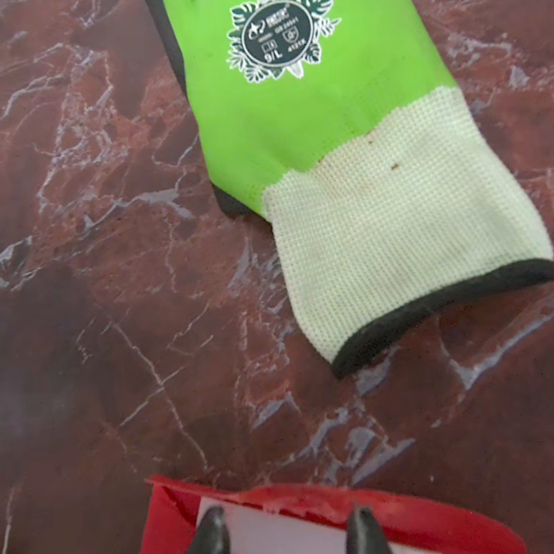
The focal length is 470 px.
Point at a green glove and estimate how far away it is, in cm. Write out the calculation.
Location: (344, 143)
Opposite edges: (207, 169), (430, 38)
Apparent size = sqrt((430 - 207)**2 + (169 - 38)**2) = 259 px
Actual size ~ 9.2 cm
Depth = focal length * actual size / apparent size = 470 * 9.2 / 259 = 16.7 cm
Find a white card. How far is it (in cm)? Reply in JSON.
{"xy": [293, 550], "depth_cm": 13.7}
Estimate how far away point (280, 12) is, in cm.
19.1
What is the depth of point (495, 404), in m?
0.138
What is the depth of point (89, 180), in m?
0.213
